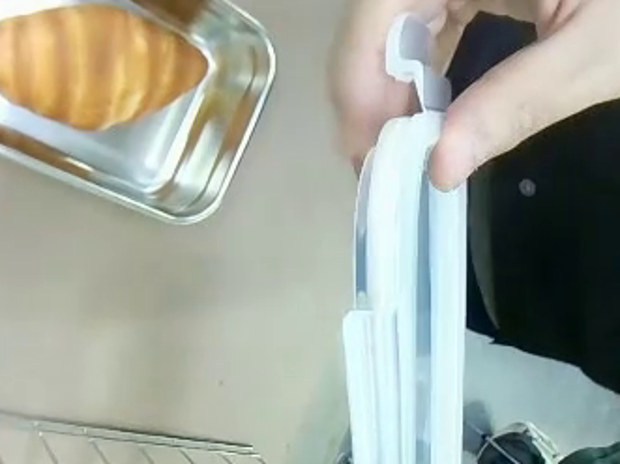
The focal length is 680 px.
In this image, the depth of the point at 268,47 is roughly 39.7 cm.
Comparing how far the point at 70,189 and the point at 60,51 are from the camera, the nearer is the point at 60,51.
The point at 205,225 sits 43.2 cm from the camera.
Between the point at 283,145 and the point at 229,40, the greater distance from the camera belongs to the point at 283,145.
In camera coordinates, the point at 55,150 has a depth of 35.9 cm.
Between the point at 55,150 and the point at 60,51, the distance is 7.0 cm.
